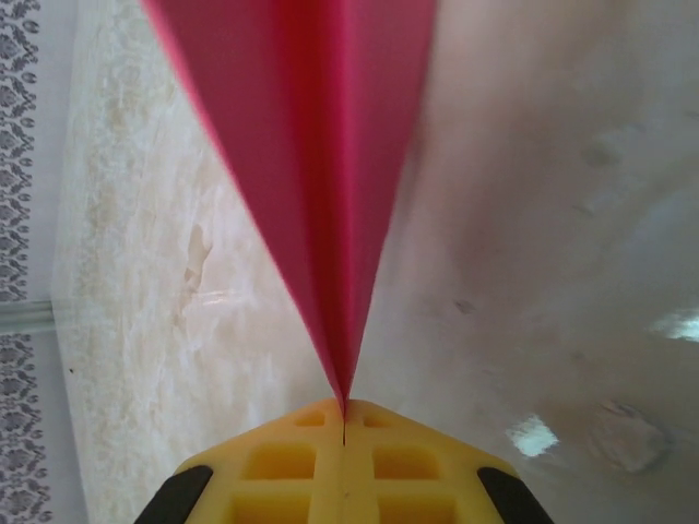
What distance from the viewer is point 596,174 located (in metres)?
0.086

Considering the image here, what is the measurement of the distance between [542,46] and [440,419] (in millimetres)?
95

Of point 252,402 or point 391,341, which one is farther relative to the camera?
point 252,402

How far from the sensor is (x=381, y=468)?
0.071 m

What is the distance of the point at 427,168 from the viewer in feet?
0.386

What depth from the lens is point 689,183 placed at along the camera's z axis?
0.075 metres

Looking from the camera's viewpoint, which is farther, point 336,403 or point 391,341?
point 391,341

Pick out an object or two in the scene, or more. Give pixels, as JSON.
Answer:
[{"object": "paper plane", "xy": [317, 164]}]

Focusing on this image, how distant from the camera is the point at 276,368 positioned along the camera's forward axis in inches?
7.21

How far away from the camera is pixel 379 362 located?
135 mm

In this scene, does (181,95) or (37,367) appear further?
(37,367)

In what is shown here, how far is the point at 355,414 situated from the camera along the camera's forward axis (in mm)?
82

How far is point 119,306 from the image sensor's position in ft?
1.248

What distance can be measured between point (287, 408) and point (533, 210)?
0.128 metres

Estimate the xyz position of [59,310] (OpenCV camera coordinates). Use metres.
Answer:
(-0.446, 0.071, 0.670)

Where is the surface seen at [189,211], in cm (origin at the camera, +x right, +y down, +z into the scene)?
(-8.9, -3.2, 24.9)

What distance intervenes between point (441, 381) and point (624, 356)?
4.6 cm

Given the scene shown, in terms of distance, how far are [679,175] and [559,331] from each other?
37 mm
